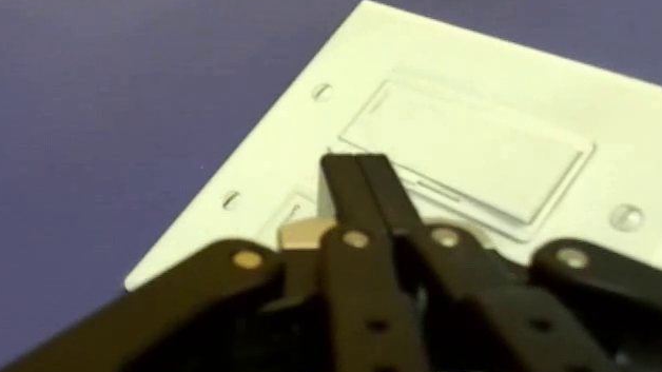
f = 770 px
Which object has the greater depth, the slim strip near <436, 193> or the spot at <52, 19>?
the spot at <52, 19>

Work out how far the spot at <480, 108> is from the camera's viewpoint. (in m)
0.228 meters

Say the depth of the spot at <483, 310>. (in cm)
10.6 centimeters

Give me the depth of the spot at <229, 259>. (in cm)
11.9 centimeters

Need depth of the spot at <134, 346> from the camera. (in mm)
99 millimeters

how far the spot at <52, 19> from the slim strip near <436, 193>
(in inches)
8.1 inches

